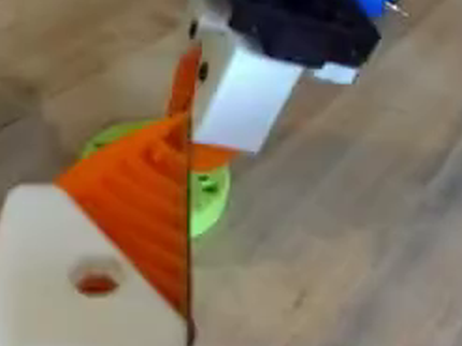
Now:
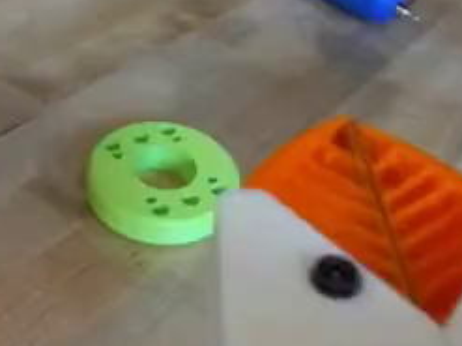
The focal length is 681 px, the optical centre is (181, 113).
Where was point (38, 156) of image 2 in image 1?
[27, 155]
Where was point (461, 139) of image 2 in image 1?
[450, 132]
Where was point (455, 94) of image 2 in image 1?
[444, 89]
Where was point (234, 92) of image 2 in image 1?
hidden
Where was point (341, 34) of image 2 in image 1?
hidden
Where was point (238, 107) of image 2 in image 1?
hidden
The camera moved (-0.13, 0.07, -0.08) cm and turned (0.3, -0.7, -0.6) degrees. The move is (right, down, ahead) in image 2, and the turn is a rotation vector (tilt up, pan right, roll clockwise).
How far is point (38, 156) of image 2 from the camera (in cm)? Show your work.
Same point in image 1: (27, 155)
Lens distortion: small
Corrected for the turn = (27, 155) rotated by (-0.3, 0.7, 0.6) degrees = (35, 157)
Disparity in x = 35 - 38 = -3 px, too small to triangulate
Depth by eye ≈ 41.9 cm
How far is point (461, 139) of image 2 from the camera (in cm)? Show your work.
Same point in image 1: (450, 132)
Lens distortion: small
Corrected for the turn = (450, 132) rotated by (-0.3, 0.7, 0.6) degrees = (459, 139)
Disparity in x = 459 - 461 = -2 px, too small to triangulate
Depth by eye ≈ 49.1 cm
